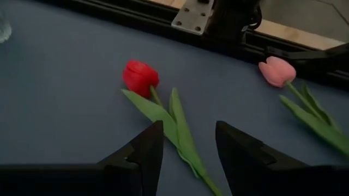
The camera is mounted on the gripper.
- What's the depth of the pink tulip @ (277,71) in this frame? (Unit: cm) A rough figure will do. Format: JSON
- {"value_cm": 23}
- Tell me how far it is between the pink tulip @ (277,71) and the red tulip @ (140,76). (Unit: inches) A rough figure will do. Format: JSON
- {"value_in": 7}
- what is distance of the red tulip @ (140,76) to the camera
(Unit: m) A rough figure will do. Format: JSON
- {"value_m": 0.18}
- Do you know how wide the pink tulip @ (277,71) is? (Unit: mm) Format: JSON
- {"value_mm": 34}
